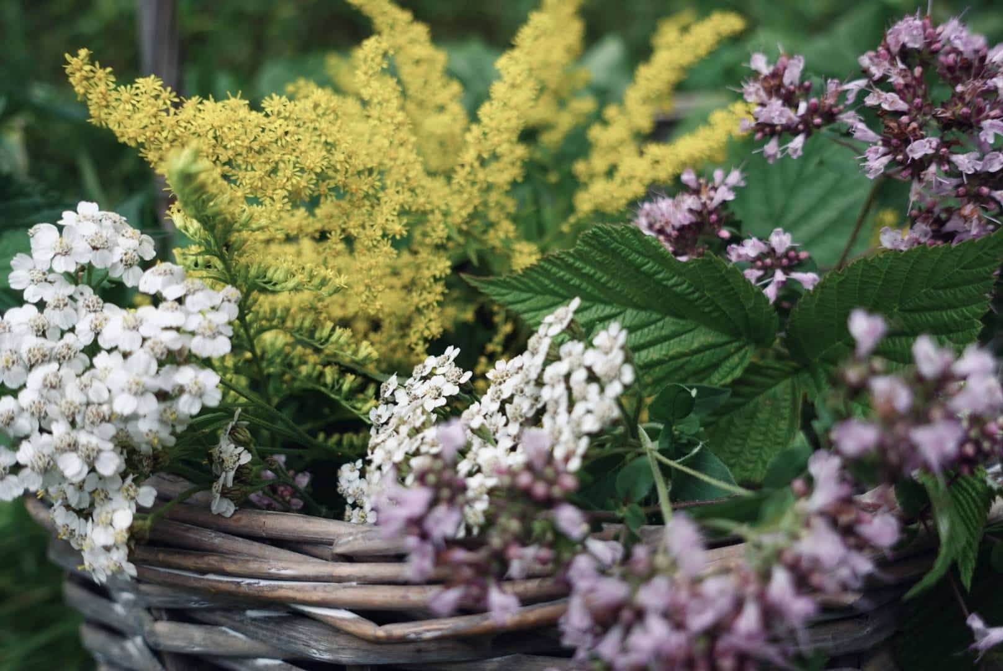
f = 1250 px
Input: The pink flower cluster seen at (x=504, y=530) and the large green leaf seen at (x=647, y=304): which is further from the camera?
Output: My answer is the large green leaf.
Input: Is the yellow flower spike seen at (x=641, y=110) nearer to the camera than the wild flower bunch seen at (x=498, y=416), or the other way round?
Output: The wild flower bunch, it seems.
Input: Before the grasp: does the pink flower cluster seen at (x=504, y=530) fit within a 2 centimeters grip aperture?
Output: No
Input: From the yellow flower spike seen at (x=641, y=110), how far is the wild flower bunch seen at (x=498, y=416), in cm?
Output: Somewhere around 15.8 centimeters.
